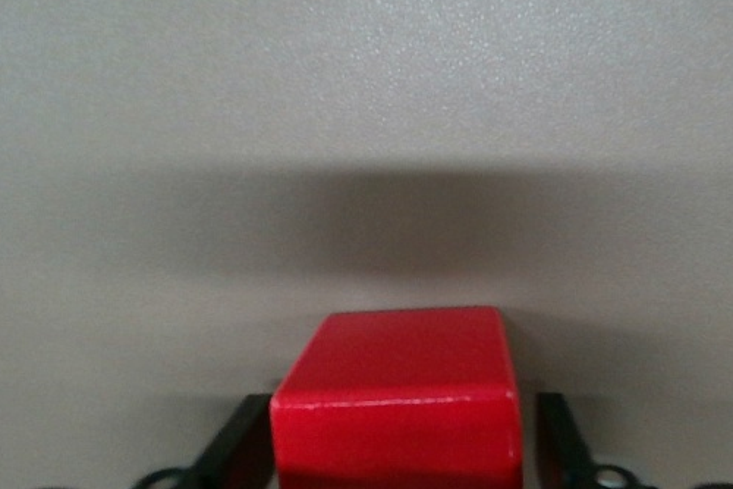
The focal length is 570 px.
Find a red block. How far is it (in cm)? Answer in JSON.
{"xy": [398, 408], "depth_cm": 10.9}
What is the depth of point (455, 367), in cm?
11.9
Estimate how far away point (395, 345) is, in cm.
13.2
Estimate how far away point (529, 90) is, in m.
0.147
